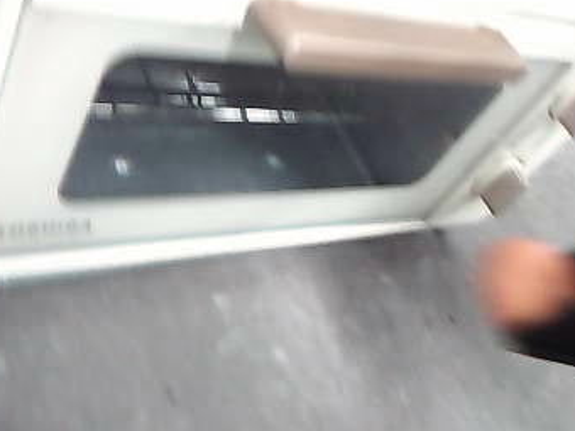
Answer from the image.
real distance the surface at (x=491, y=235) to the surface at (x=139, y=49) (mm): 395
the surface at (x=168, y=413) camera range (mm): 377
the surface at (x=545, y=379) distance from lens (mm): 524
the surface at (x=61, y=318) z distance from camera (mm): 384
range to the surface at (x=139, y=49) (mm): 279
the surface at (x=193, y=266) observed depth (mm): 445
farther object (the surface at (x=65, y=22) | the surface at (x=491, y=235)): surface at (x=491, y=235)
